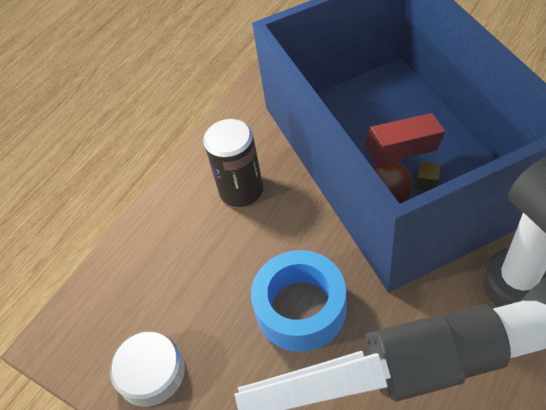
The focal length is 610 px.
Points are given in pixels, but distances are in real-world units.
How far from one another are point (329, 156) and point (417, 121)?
0.467 ft

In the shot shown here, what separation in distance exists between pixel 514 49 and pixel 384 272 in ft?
5.308

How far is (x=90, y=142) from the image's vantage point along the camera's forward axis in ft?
6.718

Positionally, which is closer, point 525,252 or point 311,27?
point 525,252

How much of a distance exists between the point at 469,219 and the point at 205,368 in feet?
1.206

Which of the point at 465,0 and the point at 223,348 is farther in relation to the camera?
the point at 465,0

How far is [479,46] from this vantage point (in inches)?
31.75

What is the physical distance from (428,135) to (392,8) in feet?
0.802

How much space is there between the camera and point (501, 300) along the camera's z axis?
0.735 metres

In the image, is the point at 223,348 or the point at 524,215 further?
the point at 223,348

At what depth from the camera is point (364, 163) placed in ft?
2.270

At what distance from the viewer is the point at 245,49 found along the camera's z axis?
7.331 feet

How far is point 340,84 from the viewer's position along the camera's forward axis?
1005 mm

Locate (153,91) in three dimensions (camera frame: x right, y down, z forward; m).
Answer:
(-0.419, -0.398, 2.157)

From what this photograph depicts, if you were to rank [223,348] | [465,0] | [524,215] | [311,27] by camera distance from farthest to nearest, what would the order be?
[465,0] → [311,27] → [223,348] → [524,215]

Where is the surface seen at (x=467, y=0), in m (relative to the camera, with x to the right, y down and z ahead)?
(0.722, -0.760, 2.263)

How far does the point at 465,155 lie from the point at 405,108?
12.8cm

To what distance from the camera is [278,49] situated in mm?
820

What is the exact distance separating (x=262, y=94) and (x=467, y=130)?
0.334m

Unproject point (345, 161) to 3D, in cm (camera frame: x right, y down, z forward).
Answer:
(8.6, -5.2, 72.1)

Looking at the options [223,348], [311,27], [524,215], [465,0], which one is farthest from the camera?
[465,0]

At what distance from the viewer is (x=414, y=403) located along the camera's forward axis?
69.8 cm

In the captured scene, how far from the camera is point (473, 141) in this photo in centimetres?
90.6
